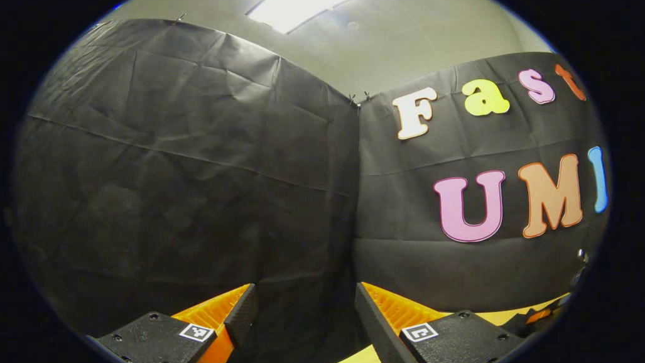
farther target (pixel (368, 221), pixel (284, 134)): Pixel (368, 221).
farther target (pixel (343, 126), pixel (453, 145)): Pixel (343, 126).
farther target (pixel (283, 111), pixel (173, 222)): Pixel (283, 111).
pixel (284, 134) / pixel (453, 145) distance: 69 centimeters.
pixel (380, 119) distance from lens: 102 centimeters.
